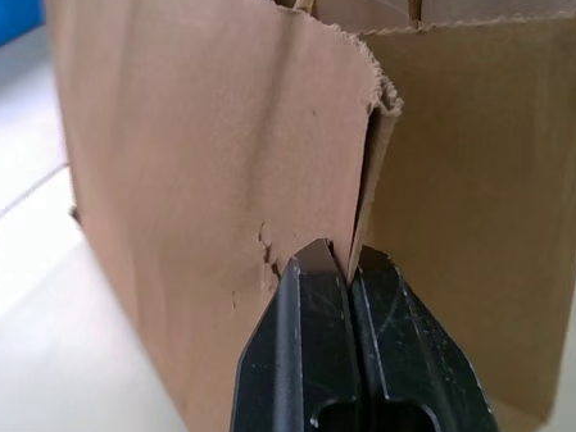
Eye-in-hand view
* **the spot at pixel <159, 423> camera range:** 0.188 metres
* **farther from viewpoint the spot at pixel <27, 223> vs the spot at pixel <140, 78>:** the spot at pixel <27, 223>
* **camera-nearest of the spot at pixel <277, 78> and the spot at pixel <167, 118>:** the spot at pixel <277, 78>
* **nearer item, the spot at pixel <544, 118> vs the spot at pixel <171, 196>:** the spot at pixel <544, 118>
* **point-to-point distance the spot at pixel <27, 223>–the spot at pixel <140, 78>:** 0.157 metres
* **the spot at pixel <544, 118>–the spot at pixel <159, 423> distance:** 0.163 metres
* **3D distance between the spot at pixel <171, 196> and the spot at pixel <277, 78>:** 0.064 metres
